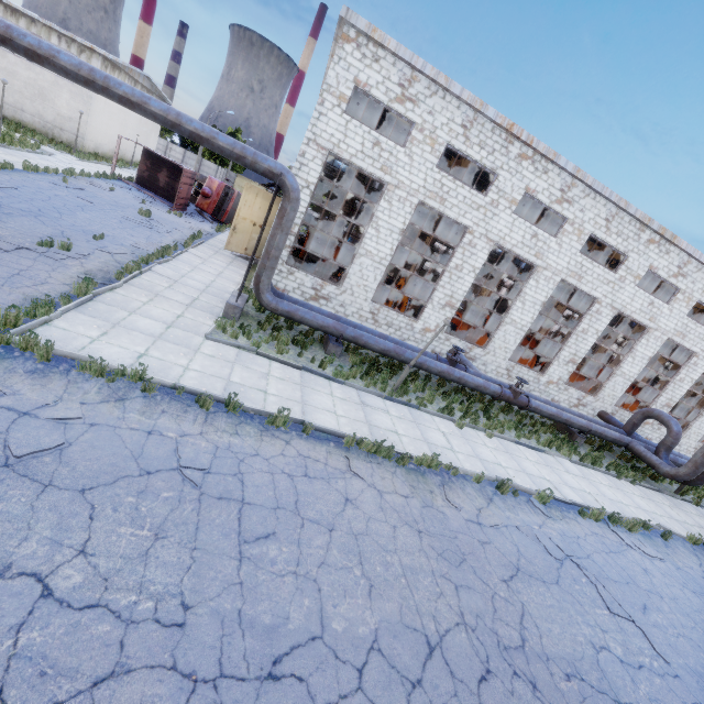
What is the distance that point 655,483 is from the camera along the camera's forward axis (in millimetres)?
17656

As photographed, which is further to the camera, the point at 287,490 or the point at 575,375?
the point at 575,375

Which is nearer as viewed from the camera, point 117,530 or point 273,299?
point 117,530

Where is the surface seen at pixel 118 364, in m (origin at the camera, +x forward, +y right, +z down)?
(7.16, -4.75, 0.26)

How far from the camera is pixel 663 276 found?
19.6m

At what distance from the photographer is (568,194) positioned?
55.7 ft

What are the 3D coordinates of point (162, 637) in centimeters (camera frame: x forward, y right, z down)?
(380, -205, 308)

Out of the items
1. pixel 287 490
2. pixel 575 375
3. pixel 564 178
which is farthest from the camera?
pixel 575 375

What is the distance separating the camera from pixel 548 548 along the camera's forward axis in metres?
8.42

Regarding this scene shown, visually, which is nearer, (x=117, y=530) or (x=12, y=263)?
(x=117, y=530)

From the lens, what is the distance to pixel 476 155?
15.7 meters

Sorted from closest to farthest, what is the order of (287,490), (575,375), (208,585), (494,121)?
(208,585)
(287,490)
(494,121)
(575,375)

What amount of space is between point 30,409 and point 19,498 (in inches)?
70.9

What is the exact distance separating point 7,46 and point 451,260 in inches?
649

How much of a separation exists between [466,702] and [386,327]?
14.9m

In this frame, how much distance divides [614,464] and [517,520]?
11.6 meters

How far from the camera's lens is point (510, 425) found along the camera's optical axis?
1488cm

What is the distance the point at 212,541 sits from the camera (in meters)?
4.99

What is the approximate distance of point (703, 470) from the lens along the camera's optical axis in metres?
15.4

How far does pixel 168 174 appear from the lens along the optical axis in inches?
1092

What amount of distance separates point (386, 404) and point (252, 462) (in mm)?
6013

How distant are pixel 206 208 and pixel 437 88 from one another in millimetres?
21257

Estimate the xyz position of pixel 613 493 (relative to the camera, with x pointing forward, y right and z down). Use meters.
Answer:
(13.80, 10.24, 5.54)
